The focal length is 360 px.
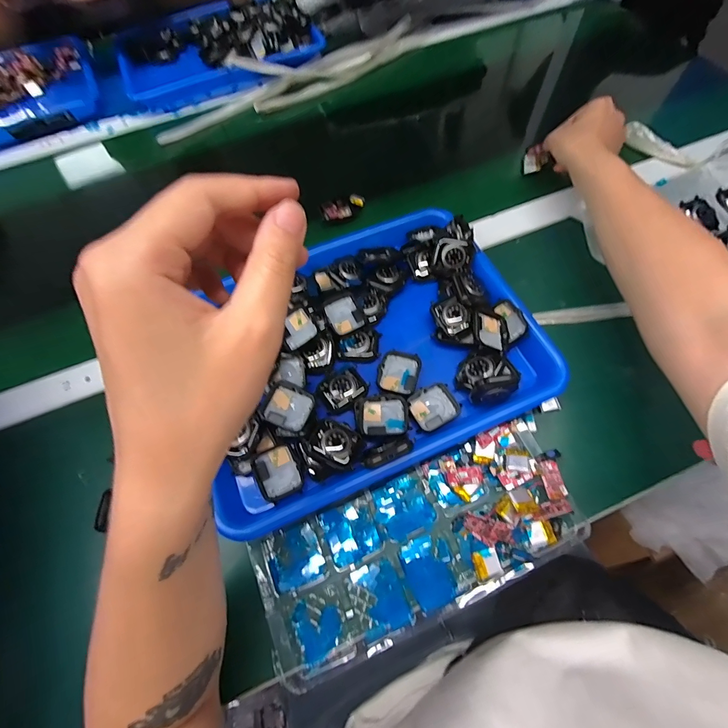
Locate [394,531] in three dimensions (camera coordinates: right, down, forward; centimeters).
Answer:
(2.5, 13.9, 30.1)

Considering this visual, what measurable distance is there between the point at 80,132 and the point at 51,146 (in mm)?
48

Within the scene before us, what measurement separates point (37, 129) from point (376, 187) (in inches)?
28.48

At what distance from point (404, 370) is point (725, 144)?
0.508m

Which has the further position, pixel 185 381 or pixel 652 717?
pixel 652 717

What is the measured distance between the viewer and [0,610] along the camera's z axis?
1.074 feet

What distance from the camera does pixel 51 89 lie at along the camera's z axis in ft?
2.093

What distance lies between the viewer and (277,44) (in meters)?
0.589

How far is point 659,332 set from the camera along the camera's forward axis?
0.942 feet

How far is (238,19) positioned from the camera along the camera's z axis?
0.642m

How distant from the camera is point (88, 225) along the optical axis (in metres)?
0.954

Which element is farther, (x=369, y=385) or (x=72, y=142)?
(x=72, y=142)

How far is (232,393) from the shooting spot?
0.124 m

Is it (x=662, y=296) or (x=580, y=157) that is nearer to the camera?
(x=662, y=296)

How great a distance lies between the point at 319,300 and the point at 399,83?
696 millimetres

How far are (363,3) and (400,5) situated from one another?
0.210 feet

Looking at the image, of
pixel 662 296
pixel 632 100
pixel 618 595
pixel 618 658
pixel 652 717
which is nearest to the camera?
pixel 652 717

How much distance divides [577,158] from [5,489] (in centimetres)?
67.9

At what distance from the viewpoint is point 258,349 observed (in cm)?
12.8

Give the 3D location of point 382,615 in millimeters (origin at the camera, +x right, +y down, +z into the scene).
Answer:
(14, 198, 286)

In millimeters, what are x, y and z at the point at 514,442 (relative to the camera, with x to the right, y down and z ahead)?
(137, 71, 329)

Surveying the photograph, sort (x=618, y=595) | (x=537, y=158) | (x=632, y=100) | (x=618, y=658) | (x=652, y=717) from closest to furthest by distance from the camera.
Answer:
(x=652, y=717) < (x=618, y=658) < (x=618, y=595) < (x=537, y=158) < (x=632, y=100)

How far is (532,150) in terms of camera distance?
48.6 centimetres
